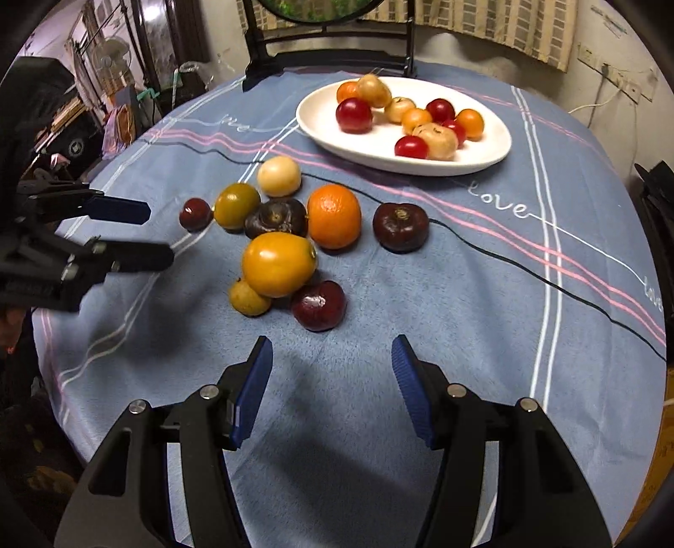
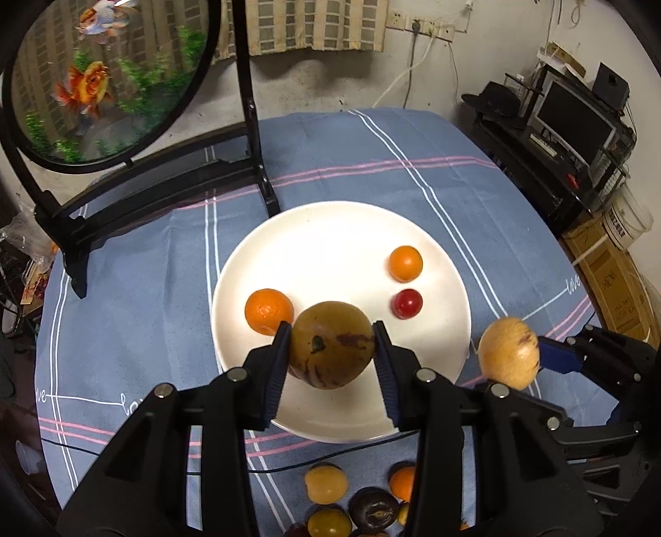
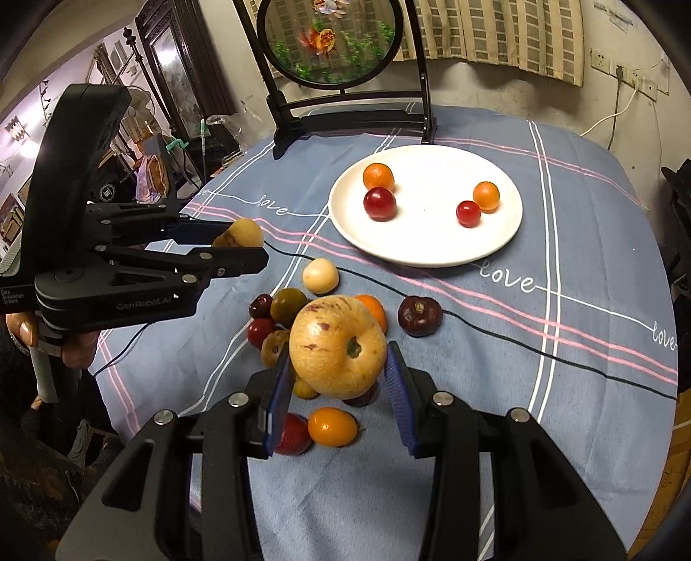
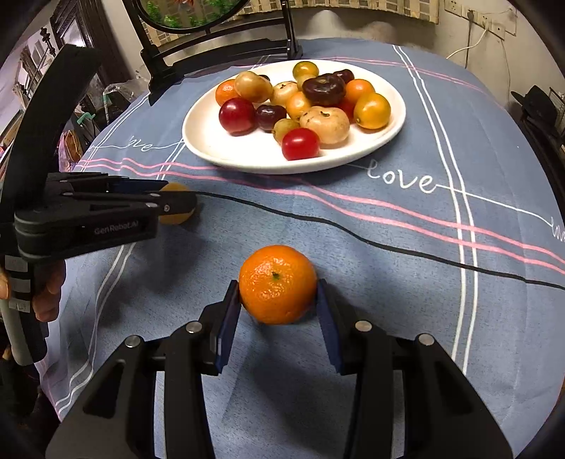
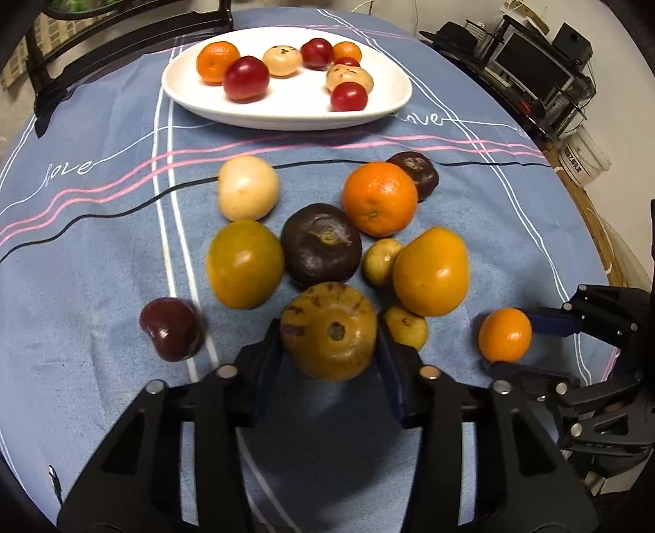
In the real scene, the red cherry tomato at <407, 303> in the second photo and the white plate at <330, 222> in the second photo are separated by 12.8 cm, point to point.
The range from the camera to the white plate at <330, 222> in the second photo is 29.5 cm.
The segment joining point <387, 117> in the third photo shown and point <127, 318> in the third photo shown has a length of 53.9 cm.
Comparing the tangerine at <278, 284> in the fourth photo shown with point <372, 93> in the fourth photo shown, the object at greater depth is point <372, 93> in the fourth photo shown.
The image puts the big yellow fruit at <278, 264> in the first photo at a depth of 13.3 cm.
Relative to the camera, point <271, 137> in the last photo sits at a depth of 17.4 cm.
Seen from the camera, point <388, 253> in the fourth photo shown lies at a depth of 13.6 cm.
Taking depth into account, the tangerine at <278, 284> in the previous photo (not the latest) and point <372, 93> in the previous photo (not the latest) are 19.9 cm apart.
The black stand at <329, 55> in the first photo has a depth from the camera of 38.6 cm.
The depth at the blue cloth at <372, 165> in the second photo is 36.8 cm.
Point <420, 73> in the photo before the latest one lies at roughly 23.8 cm from the camera.
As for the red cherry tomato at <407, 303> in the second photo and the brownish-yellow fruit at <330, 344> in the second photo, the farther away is the red cherry tomato.
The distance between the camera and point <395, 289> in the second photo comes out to 26.8 cm.
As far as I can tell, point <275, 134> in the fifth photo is 17.6 cm from the camera.
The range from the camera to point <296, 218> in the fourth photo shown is 16.3 cm.
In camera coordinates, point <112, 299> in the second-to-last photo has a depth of 15.6 cm.
